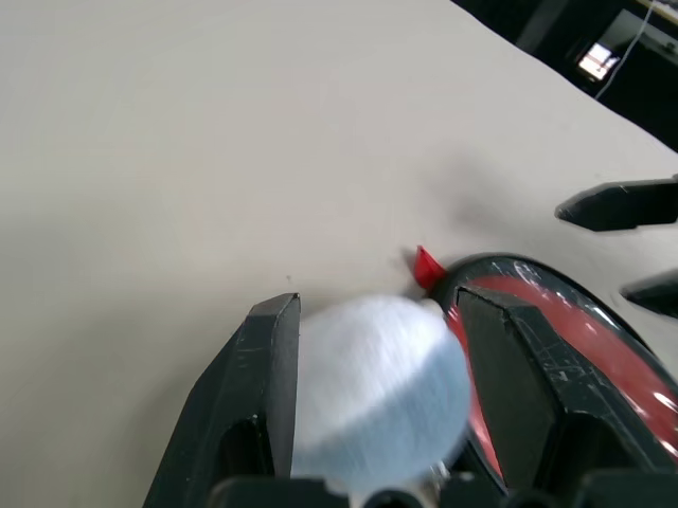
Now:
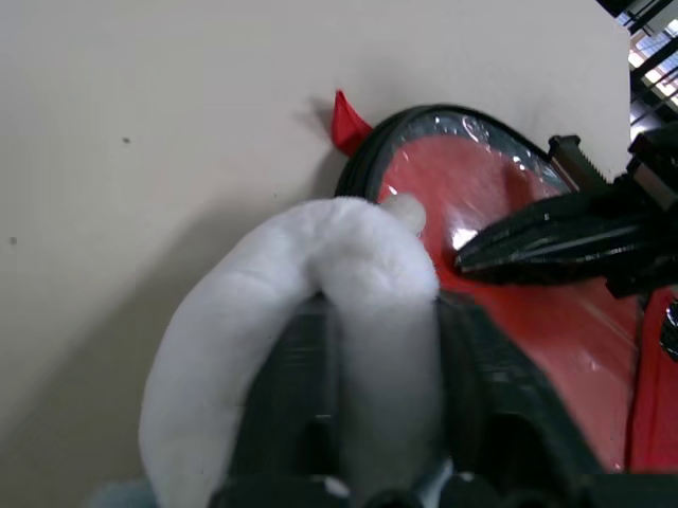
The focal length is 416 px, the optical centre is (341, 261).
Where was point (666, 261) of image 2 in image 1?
out of view
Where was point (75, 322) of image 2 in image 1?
hidden
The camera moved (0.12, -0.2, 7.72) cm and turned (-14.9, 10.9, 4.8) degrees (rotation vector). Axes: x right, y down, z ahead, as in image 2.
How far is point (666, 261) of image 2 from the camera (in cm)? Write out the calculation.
In image 1: out of view, so can't triangulate
Depth: about 15.7 cm
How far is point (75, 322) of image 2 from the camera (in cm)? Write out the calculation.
In image 1: hidden, so can't triangulate
Depth: about 10.8 cm
